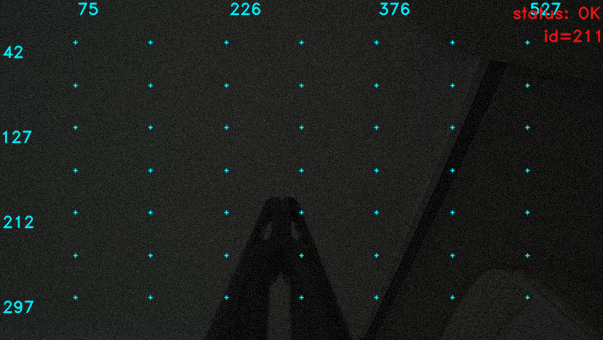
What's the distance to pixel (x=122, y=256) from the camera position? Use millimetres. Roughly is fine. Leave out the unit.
679
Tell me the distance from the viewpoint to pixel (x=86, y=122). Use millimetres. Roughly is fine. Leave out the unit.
519
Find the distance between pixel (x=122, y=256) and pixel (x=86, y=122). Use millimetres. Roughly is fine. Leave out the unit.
376
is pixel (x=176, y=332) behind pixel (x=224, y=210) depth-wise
yes
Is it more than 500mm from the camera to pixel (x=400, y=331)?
yes
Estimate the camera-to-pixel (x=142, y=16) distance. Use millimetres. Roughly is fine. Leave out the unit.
458
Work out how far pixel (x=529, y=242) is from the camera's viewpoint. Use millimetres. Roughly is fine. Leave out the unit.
487
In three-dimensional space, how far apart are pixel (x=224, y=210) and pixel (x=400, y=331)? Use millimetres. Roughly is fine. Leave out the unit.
704
